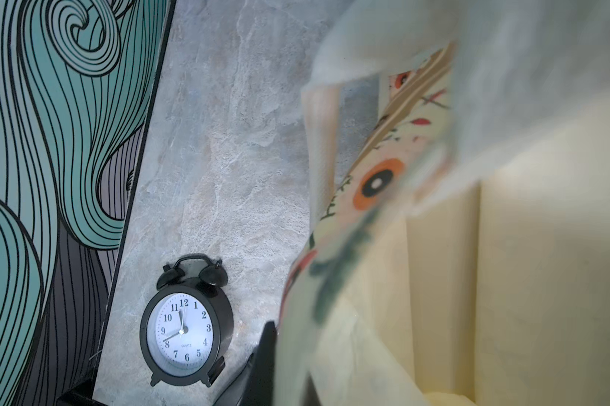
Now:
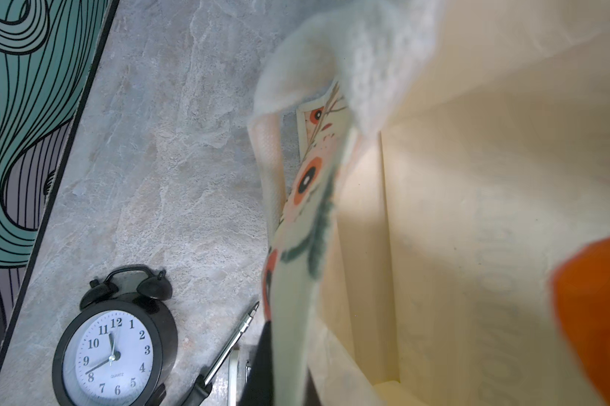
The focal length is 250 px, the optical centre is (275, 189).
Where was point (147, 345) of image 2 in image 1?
[208, 324]
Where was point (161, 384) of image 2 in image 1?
[220, 357]
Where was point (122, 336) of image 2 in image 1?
[189, 314]
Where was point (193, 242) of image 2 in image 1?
[244, 236]
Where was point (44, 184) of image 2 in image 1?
[126, 182]
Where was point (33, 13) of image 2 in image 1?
[108, 38]
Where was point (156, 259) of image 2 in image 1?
[214, 250]
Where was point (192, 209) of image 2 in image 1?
[243, 206]
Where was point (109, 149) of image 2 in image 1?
[172, 151]
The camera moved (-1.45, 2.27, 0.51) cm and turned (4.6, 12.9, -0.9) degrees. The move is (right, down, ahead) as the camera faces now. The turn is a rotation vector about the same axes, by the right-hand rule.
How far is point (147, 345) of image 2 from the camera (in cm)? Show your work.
Same point in image 1: (208, 324)
Lens distortion: small, but non-square pixels can throw off triangulation
Estimated depth ≈ 25.3 cm
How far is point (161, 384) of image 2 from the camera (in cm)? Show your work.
Same point in image 1: (220, 357)
Lens distortion: small, but non-square pixels can throw off triangulation
Estimated depth ≈ 25.8 cm
